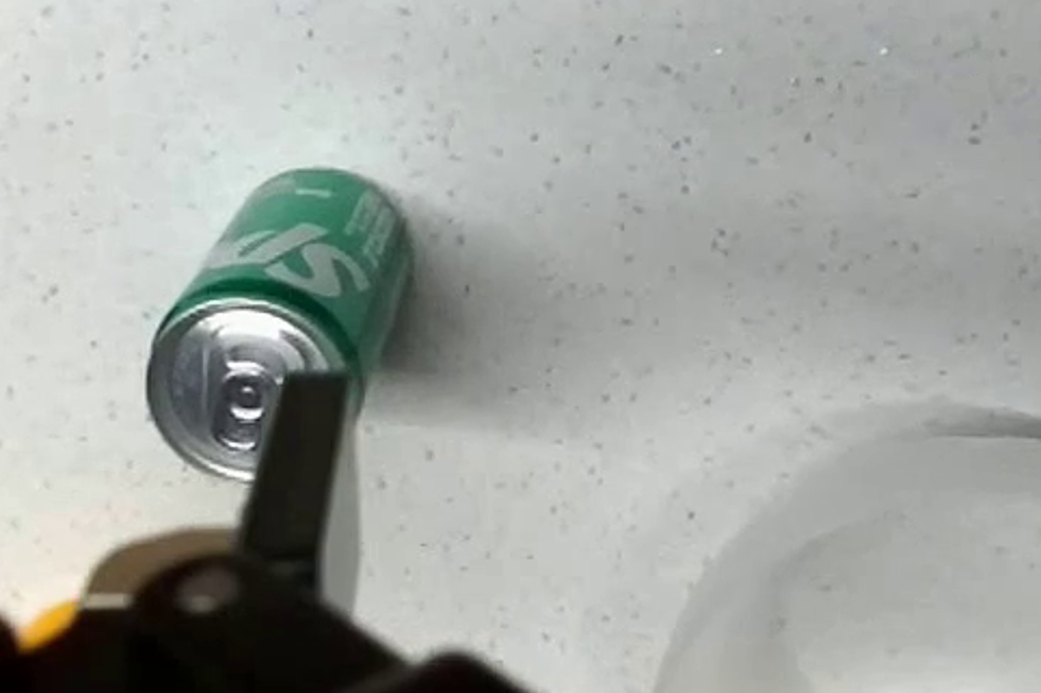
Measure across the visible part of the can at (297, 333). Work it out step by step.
Actual size ≈ 5.4 cm
Edges: (202, 269), (366, 380)
Size in pixels = √((366 − 202)² + (380 − 269)²) = 198 px
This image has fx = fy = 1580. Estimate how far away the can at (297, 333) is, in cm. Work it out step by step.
Depth = focal length × actual size ÷ size in pixels = 1580 × 5.4 ÷ 198 = 43.1 cm
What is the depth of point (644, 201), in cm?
48.6
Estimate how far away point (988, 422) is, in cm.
50.1
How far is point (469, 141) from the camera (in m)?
0.485
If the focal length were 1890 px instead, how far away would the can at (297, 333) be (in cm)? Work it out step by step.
Depth = focal length × actual size ÷ size in pixels = 1890 × 5.4 ÷ 198 = 51.5 cm
